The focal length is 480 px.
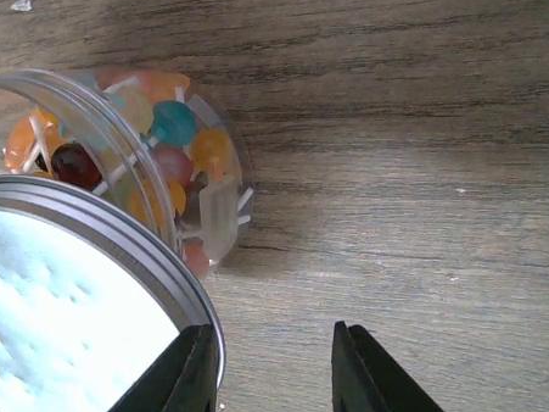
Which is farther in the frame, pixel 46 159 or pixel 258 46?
pixel 258 46

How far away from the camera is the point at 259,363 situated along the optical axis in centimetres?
18.6

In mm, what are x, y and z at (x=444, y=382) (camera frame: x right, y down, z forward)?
(56, 58, 161)

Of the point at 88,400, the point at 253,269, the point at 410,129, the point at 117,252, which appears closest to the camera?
the point at 117,252

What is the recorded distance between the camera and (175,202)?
0.414 feet

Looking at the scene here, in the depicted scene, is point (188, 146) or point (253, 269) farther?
point (253, 269)

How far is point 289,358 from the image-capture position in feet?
0.59

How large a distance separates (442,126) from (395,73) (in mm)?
20

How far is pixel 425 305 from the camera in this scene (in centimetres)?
15.5

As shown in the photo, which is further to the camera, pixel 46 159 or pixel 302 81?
pixel 302 81

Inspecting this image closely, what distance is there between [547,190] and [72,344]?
0.13 m

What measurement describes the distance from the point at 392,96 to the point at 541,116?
0.04 m

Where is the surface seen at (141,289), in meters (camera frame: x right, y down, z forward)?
(-0.027, 0.017, 0.097)

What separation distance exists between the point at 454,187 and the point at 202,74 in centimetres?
8.8

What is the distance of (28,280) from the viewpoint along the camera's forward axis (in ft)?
0.34

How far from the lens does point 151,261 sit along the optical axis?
10.0cm

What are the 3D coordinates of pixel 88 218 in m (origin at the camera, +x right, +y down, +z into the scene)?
(-0.038, 0.003, 0.097)

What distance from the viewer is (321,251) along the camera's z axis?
0.16 metres

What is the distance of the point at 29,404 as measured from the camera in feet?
0.41

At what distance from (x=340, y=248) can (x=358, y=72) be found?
5.7cm

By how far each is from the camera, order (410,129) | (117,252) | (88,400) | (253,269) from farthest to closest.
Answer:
(253,269) → (410,129) → (88,400) → (117,252)

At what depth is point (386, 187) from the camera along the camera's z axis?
14.8 cm

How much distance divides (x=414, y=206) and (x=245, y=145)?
2.29 inches
